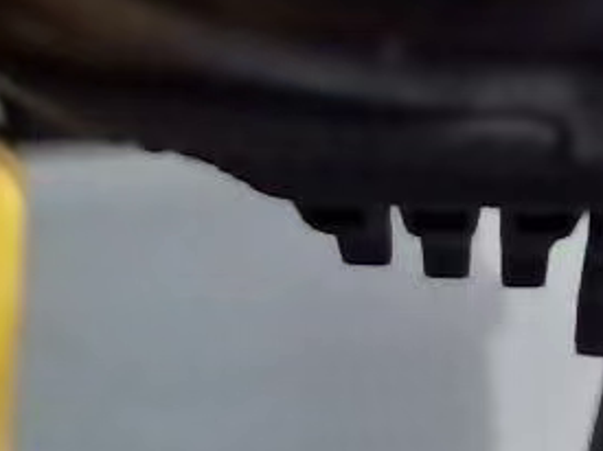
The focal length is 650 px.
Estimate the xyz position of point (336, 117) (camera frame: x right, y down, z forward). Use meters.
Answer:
(0.003, -0.009, 0.059)

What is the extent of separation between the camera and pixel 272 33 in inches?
2.15

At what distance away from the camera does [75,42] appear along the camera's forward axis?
0.060 m

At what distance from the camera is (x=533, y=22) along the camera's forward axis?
5.0 cm

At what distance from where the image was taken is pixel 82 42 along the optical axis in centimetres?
5.9

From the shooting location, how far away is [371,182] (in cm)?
7.3

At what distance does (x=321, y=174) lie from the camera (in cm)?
7.1

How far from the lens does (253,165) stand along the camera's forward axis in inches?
2.74

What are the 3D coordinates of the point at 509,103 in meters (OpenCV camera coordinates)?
(0.017, -0.010, 0.055)

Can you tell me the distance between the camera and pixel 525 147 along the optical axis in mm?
61

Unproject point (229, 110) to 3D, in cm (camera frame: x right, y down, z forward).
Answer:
(-0.6, -0.9, 6.1)

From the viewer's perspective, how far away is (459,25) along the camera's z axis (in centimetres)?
5.1
